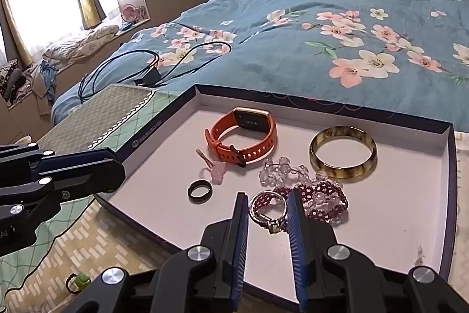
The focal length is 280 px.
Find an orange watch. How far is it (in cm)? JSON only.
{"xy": [253, 119], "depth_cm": 28.6}
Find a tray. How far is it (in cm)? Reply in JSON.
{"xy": [402, 210], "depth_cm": 19.3}
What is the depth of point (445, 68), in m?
0.503
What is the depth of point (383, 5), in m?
0.799
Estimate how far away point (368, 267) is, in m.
0.072
